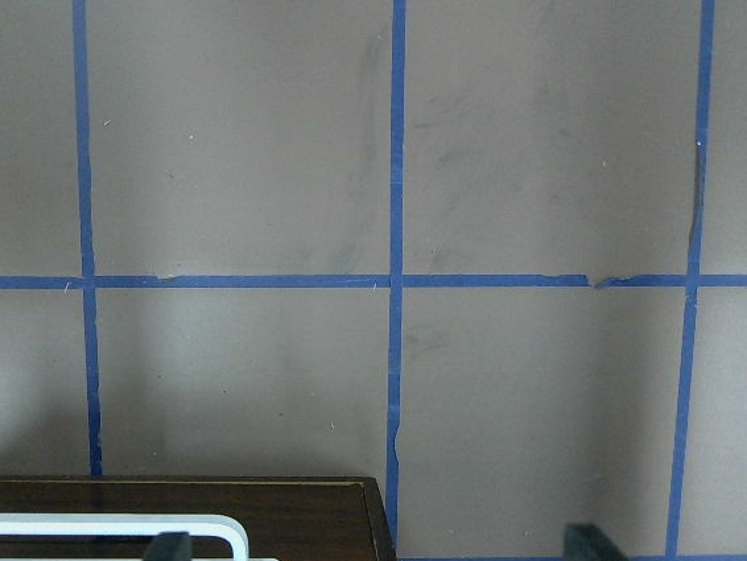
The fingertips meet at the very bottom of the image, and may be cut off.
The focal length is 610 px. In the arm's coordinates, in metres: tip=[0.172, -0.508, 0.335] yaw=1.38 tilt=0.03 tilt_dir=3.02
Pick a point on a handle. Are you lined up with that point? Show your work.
Handle: pixel (102, 526)
Spot straight below the gripper: (344, 361)
Error right in the image ≈ -0.144 m
Error up in the image ≈ -0.072 m
Image right, in the arm's axes = (cos(yaw), sin(yaw)) = (cos(1.38), sin(1.38)) = (0.190, 0.982)
Image up, in the arm's axes = (-sin(yaw), cos(yaw)) = (-0.982, 0.190)
Move = error right * image right + error up * image up = -0.144 * (0.190, 0.982) + (-0.072) * (-0.982, 0.190) = (0.043, -0.155) m
New position = tip + move = (0.172, -0.508) + (0.043, -0.155) = (0.215, -0.663) m
Distance to move = sqrt(0.043^2 + (-0.155)^2) = 0.161 m
Lined up (within 0.02 m)? 0.161 >= 0.02, so no
